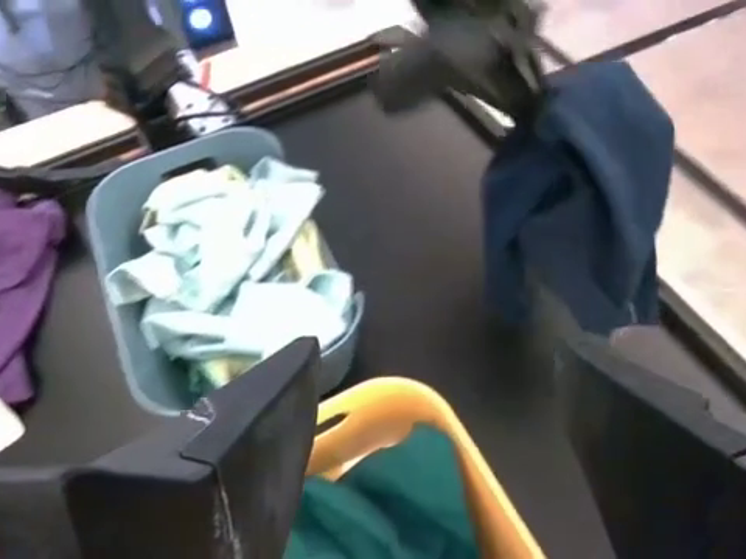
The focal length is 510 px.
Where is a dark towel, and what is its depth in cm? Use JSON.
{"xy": [578, 171], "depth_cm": 34.5}
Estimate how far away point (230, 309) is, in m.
0.436
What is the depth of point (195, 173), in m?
0.515
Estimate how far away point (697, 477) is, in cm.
6.6
